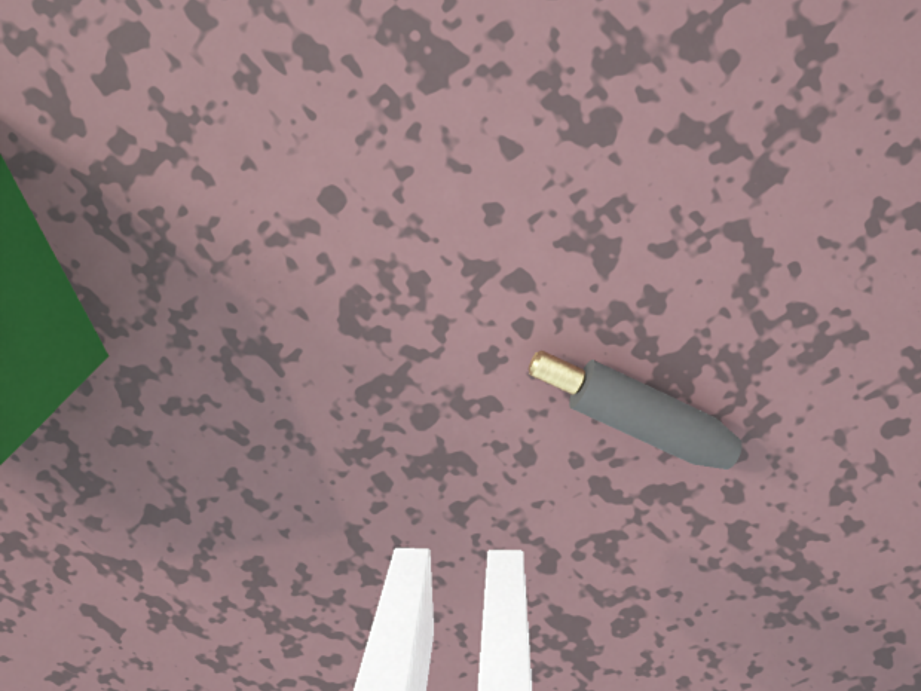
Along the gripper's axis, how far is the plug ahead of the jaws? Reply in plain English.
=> 39 millimetres along the approach axis.
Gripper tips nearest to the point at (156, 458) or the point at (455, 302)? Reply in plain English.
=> The point at (455, 302) is nearer.
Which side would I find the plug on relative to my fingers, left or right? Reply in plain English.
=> It's right for the plug.
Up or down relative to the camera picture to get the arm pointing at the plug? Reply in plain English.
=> Up in the wrist-cam view.
